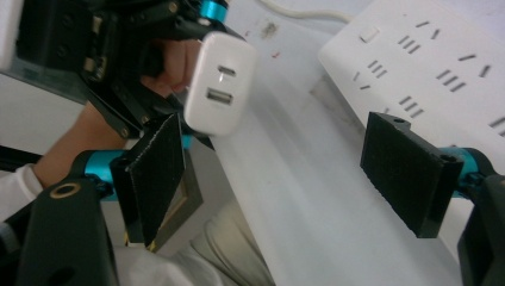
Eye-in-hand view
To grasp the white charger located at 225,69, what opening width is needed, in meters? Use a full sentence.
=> The white charger located at 225,69 is roughly 0.027 m across.
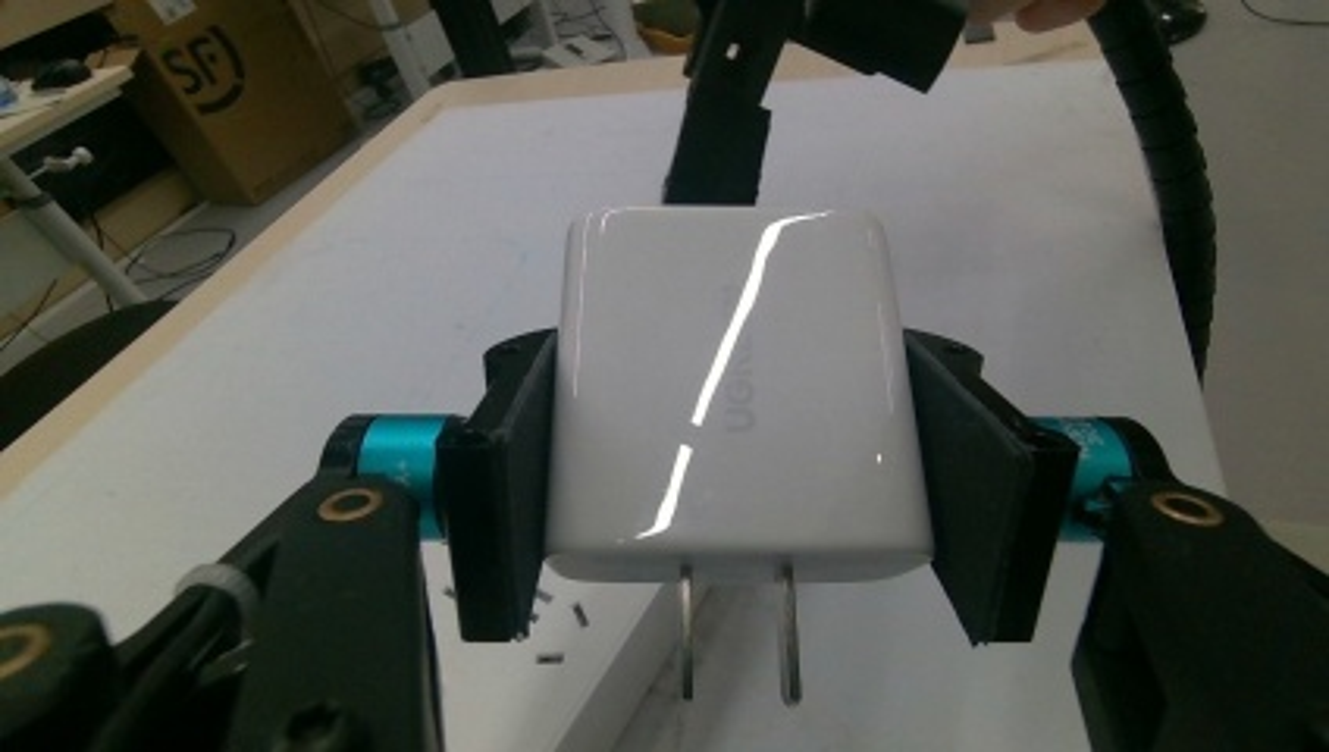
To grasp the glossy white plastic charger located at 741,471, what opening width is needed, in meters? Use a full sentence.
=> The glossy white plastic charger located at 741,471 is roughly 0.050 m across.
